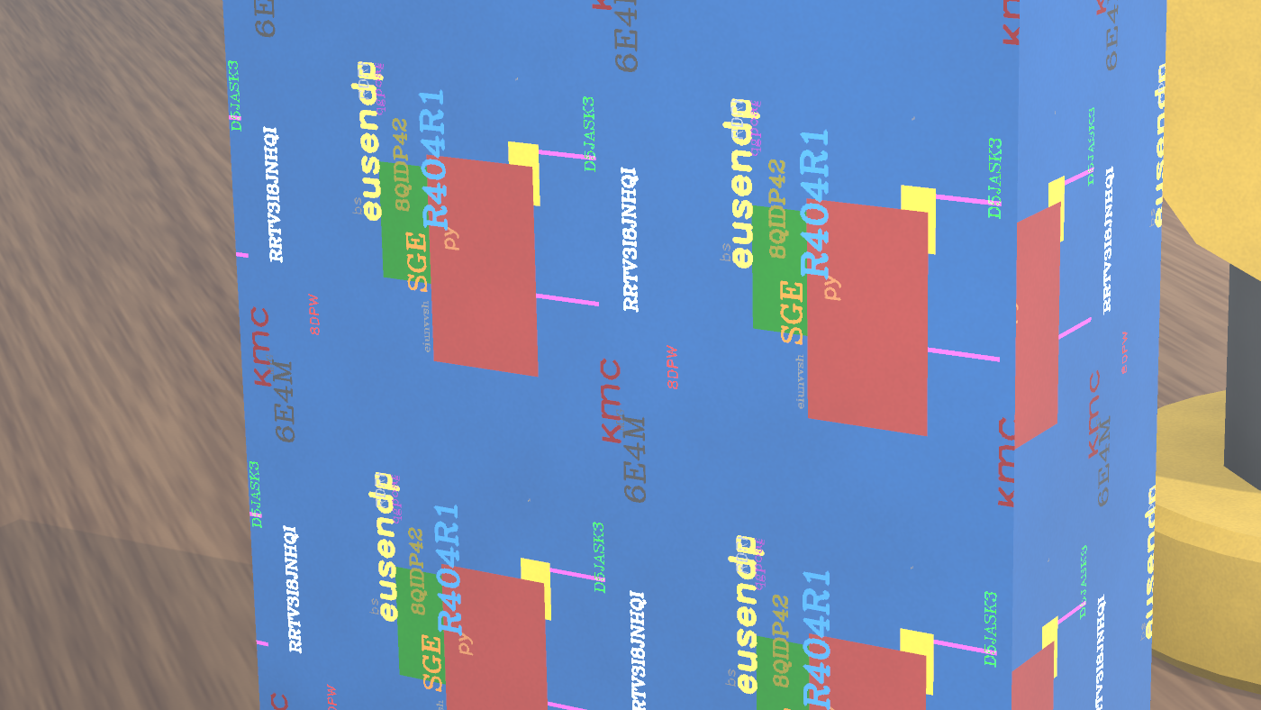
At what distance from the camera does the surface at (1005, 325) appear?
around 54.8 cm
which one is more distant the surface at (148, 496) or the surface at (1019, 100)
the surface at (148, 496)
I want to know how far the surface at (926, 525) is from the camera.
around 56.5 cm
Depth of the surface at (1165, 223) from the viewer?
around 112.9 cm
What's the camera's distance to the surface at (548, 457)?
around 60.3 cm
Depth reading at the surface at (1210, 34)?
around 69.2 cm
